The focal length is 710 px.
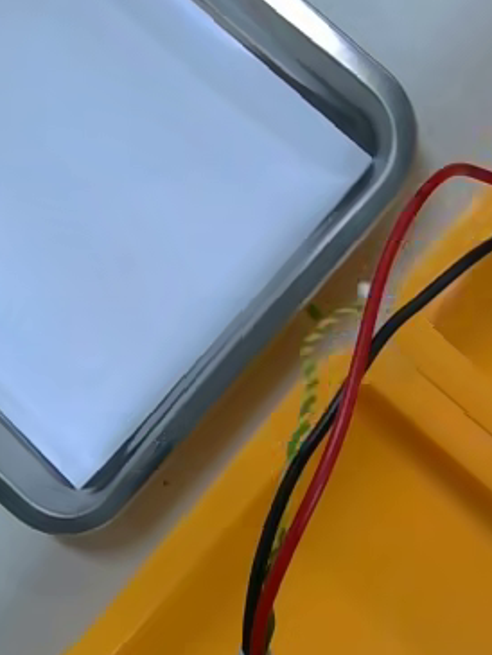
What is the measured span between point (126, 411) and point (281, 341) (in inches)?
3.27

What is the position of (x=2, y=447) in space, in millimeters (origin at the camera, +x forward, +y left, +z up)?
(340, 118, -58)

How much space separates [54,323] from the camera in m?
0.353

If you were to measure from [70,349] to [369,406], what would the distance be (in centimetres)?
14.8

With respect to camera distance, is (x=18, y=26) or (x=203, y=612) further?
(x=18, y=26)

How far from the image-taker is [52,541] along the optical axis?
35.1cm

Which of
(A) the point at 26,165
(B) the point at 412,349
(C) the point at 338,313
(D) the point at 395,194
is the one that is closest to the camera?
(B) the point at 412,349

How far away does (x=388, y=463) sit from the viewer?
1.075 feet

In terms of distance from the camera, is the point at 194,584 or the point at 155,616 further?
the point at 194,584

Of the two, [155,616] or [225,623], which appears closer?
[155,616]

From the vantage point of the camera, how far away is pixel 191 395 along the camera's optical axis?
31.3 centimetres

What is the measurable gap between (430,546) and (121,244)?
0.675ft

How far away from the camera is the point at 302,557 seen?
33.0 centimetres

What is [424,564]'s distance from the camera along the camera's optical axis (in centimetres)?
32.2

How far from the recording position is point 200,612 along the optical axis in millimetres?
337

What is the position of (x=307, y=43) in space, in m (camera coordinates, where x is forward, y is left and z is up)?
(0.316, -0.026, 0.119)

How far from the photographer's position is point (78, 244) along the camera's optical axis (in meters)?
0.353

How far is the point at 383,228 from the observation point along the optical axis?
1.091 ft

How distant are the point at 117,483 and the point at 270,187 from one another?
154mm

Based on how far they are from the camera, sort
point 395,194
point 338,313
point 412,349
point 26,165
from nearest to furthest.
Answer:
1. point 412,349
2. point 395,194
3. point 338,313
4. point 26,165

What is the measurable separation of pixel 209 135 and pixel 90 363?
0.123m

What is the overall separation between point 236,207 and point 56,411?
133 millimetres

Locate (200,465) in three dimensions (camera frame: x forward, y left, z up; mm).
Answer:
(341, 22, -68)
